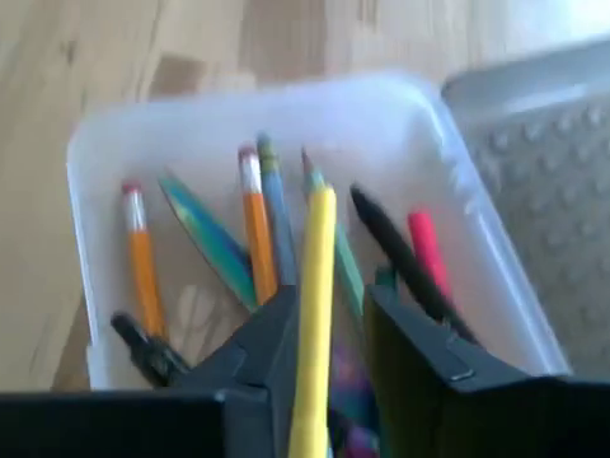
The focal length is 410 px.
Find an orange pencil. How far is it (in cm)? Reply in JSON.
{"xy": [149, 299], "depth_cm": 13.8}
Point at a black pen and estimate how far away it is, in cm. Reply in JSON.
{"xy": [420, 284], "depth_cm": 15.2}
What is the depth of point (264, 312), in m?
0.09
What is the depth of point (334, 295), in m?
0.15
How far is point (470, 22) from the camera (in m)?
0.23
